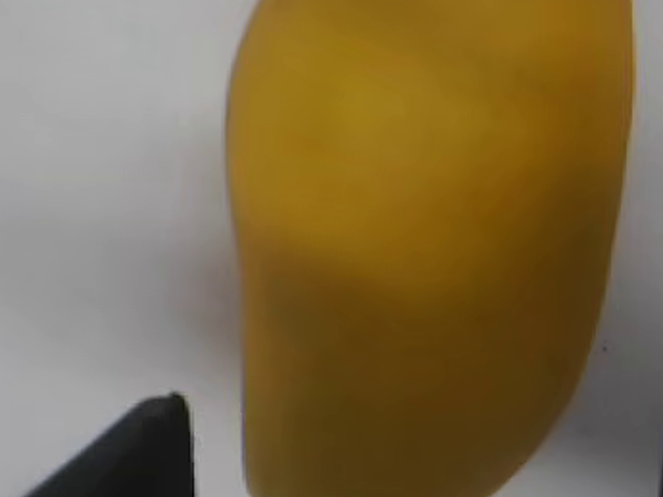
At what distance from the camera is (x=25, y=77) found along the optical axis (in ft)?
0.59

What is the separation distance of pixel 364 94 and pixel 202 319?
2.97 inches

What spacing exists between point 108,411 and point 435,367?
0.08m

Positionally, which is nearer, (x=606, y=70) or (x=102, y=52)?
(x=606, y=70)

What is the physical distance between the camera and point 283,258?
14.4 centimetres

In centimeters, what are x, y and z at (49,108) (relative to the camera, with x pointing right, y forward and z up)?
(-5.3, 18.2, 2.6)

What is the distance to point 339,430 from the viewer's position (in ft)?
0.49

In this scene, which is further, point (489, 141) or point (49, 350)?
point (49, 350)

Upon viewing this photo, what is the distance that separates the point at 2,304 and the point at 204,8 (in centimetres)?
7.0

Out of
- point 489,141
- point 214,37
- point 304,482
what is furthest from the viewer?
point 214,37

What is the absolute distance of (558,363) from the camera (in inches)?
6.24

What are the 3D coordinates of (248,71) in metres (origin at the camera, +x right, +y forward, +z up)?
(-0.013, 0.146, 0.027)

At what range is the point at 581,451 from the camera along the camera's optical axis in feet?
0.65

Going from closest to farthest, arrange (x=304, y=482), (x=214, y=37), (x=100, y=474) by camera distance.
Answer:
(x=100, y=474) < (x=304, y=482) < (x=214, y=37)

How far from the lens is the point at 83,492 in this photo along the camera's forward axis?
95 millimetres

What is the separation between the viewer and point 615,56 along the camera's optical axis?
147 mm

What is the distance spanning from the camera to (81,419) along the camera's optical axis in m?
0.20

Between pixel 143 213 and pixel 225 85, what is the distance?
0.03 metres

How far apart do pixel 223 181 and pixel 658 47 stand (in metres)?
0.09

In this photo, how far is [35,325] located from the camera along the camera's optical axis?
19.2cm

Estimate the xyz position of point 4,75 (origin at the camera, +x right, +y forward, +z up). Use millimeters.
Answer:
(-60, 180, 32)

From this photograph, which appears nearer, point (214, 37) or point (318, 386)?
point (318, 386)
